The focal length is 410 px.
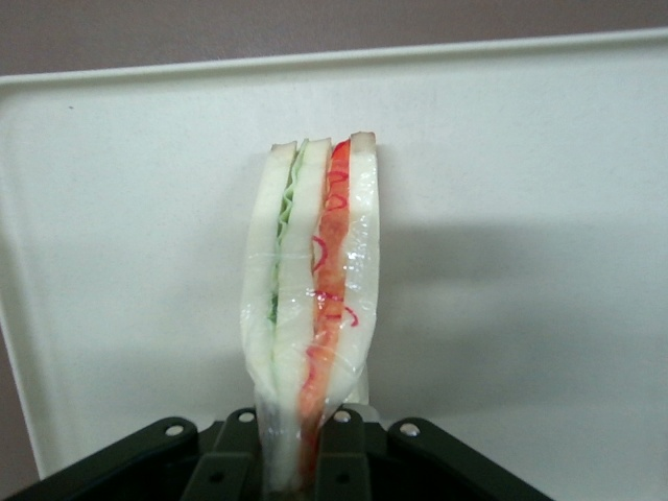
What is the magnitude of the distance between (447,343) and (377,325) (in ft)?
0.13

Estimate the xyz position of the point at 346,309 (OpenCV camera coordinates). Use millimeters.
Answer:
(3, 18, 138)

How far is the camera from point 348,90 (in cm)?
19.4

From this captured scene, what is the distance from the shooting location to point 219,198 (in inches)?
8.17

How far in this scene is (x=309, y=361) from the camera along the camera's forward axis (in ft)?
0.42

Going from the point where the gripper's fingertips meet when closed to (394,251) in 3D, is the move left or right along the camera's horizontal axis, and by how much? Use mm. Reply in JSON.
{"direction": "right", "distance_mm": 42}

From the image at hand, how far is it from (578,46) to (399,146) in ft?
0.31

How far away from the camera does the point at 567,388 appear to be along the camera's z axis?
0.22 metres

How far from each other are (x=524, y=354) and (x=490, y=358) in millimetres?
19

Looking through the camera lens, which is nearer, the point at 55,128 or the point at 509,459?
the point at 55,128

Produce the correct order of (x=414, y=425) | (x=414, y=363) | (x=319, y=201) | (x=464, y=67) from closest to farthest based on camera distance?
1. (x=414, y=425)
2. (x=319, y=201)
3. (x=464, y=67)
4. (x=414, y=363)

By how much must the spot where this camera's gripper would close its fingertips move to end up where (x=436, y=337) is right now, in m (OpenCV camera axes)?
(0.066, -0.008, 0.054)

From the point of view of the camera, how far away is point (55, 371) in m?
0.23

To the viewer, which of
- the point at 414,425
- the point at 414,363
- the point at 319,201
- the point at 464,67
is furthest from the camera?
the point at 414,363

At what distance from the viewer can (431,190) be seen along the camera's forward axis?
0.665 feet

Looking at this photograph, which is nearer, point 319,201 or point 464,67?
point 319,201

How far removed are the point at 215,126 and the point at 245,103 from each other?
0.02 meters

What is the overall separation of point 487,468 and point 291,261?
88 millimetres

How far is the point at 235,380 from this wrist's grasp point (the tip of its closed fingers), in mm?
83

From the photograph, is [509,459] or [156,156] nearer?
[156,156]

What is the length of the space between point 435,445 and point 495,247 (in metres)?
0.13

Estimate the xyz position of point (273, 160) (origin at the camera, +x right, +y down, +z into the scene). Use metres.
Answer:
(-0.028, -0.043, 0.180)

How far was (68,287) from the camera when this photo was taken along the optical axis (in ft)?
0.73

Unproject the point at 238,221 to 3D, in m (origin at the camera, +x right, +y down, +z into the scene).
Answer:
(-0.051, -0.018, 0.210)

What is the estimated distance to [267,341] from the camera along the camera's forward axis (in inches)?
5.24

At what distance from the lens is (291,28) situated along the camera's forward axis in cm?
19.0

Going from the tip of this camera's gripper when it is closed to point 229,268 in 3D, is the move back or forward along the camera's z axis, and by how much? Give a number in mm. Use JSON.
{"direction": "forward", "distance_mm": 52}
